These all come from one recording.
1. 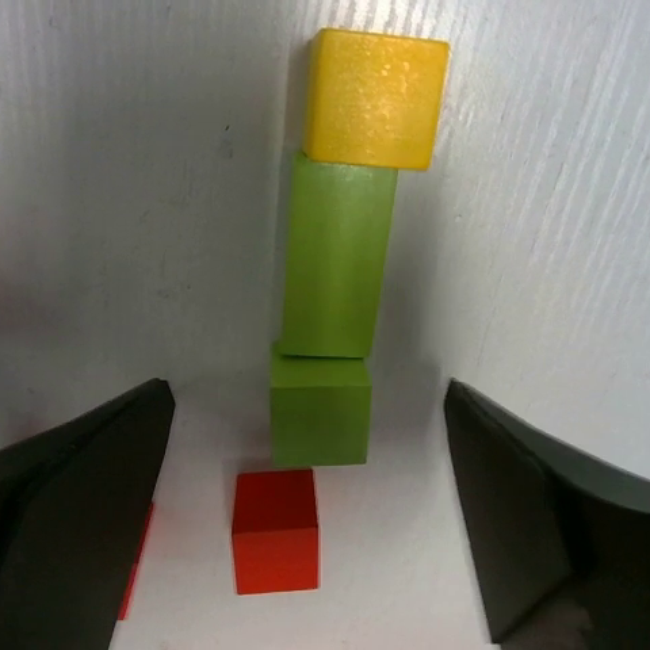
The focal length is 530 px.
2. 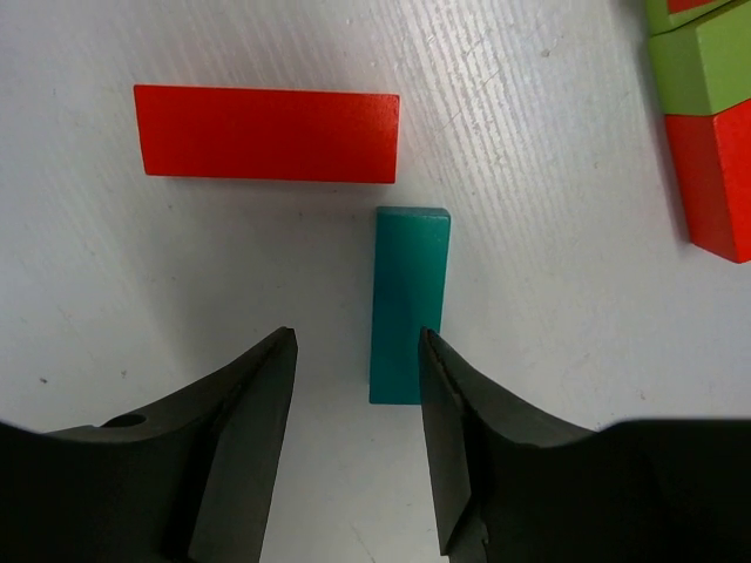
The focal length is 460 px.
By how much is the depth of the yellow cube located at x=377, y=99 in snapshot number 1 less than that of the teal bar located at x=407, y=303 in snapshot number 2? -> 62 millimetres.
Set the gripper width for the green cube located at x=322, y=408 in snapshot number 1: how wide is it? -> ~25 millimetres.
